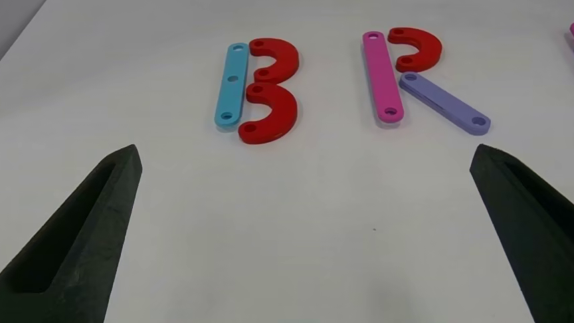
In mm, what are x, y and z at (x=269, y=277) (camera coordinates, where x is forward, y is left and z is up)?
(245, 10, -67)

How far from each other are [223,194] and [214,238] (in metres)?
0.035

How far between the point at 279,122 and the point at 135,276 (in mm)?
151

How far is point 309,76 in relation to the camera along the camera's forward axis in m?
0.375

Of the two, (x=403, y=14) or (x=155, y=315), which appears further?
(x=403, y=14)

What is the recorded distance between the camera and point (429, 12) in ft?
1.411

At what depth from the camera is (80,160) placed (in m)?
0.328

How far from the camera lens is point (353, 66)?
38.0 cm

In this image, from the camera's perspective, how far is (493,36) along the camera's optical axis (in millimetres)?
392

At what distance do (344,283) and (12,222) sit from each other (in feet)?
0.757

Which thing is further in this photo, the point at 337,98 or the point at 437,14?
the point at 437,14

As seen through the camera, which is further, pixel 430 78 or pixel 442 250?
pixel 430 78

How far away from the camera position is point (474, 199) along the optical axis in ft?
0.888

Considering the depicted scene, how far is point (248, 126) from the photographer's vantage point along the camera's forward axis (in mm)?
330

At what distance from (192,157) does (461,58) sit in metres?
0.243

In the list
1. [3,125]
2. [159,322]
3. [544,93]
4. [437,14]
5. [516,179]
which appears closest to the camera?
[516,179]

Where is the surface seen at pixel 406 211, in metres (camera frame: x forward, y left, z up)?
(0.269, -0.075, -0.031)

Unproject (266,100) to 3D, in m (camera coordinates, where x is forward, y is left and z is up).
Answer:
(0.351, 0.017, 0.049)

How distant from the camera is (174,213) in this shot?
0.932 feet

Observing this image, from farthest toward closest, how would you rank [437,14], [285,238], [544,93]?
[437,14]
[544,93]
[285,238]

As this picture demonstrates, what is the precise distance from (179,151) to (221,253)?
101 millimetres

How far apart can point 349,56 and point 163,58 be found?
180 mm

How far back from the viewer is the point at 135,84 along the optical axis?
0.392m
